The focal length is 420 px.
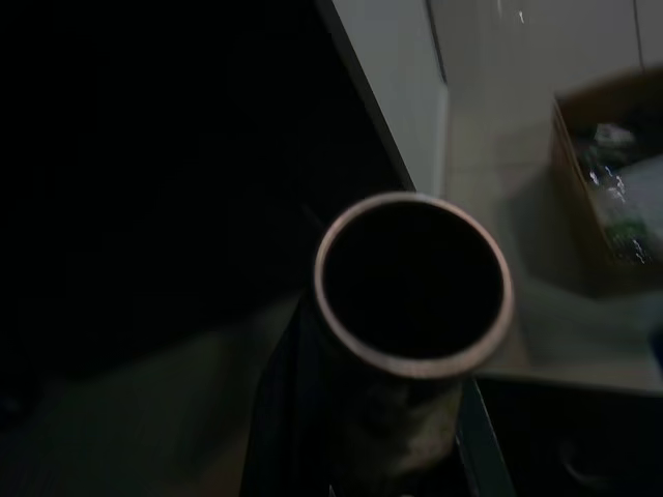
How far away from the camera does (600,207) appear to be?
2.124ft

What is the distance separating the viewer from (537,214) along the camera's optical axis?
0.796m

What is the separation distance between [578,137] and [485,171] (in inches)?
7.25

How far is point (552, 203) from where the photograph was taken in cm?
78.9

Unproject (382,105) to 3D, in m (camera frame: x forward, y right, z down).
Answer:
(0.504, 0.063, -0.178)

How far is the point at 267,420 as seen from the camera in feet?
0.223

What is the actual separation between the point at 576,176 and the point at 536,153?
0.209 m

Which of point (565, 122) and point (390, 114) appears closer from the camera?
point (390, 114)

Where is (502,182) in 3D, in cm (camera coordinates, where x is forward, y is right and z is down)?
(83.6, 34.8, -13.9)

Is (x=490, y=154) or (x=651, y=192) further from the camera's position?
(x=490, y=154)

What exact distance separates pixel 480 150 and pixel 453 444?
897 millimetres

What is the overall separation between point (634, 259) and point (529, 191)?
10.23 inches

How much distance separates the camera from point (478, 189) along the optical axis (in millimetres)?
853

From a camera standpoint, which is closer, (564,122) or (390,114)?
(390,114)

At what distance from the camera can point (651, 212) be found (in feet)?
1.991

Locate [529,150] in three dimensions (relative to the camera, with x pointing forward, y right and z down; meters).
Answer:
(0.832, 0.402, -0.203)

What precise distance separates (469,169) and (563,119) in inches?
8.32

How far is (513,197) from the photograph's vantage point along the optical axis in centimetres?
82.2

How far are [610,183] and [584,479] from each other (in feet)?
1.515

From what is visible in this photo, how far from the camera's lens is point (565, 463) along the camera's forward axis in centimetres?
63.8

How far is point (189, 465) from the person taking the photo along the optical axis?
88.9cm
